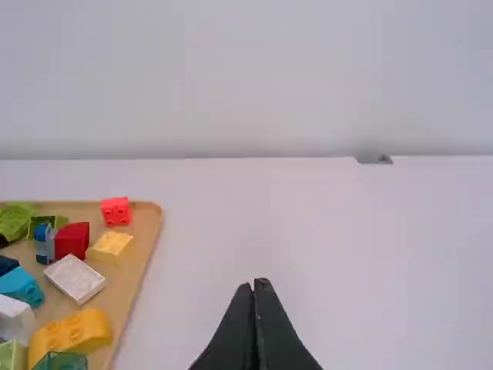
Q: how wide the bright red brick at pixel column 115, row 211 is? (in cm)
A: About 3.4cm.
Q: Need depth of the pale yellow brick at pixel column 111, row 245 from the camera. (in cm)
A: It's about 33.8cm away.
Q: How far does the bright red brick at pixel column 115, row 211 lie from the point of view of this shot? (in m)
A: It's about 0.386m away.
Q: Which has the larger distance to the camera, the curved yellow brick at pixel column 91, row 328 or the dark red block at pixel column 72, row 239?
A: Probably the dark red block.
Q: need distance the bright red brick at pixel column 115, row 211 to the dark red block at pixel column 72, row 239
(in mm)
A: ~67mm
